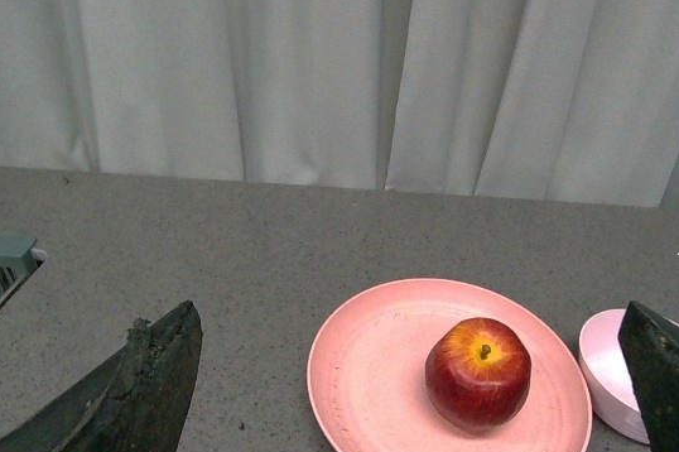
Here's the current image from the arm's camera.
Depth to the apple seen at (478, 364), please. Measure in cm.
36
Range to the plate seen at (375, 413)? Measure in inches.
16
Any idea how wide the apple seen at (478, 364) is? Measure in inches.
3
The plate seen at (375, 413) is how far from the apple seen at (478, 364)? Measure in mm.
97
